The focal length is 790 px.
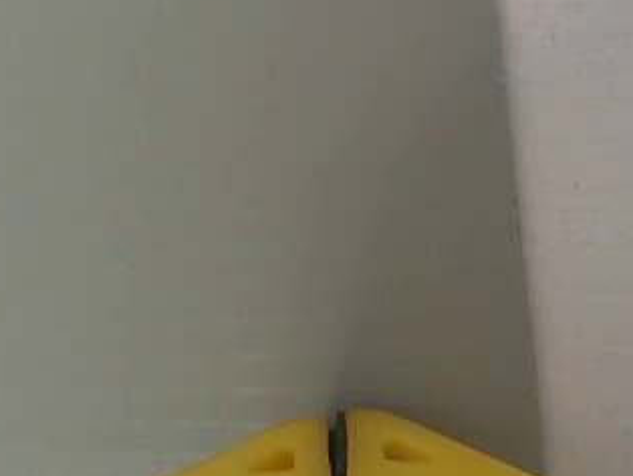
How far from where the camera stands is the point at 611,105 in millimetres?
77

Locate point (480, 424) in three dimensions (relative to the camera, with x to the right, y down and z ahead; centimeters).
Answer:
(1.9, 2.1, 9.1)

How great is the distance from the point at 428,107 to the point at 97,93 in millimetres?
44

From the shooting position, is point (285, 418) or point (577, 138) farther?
point (285, 418)

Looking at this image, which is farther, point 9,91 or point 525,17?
point 9,91

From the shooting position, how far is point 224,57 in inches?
3.73

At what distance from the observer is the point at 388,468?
80mm

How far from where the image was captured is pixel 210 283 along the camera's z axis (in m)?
0.101

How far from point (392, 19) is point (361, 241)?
26 mm

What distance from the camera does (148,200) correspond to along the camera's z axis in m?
0.102

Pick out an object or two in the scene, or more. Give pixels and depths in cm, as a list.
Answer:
- paper box [89, 243]: 10.6 cm

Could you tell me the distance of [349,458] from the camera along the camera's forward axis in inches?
3.25

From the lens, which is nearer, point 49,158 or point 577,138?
point 577,138

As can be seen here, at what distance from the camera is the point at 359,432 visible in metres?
0.088

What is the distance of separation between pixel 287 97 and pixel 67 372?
0.050 metres

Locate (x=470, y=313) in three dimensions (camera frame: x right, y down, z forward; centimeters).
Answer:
(1.7, 0.8, 8.9)

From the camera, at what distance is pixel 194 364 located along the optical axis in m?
0.103
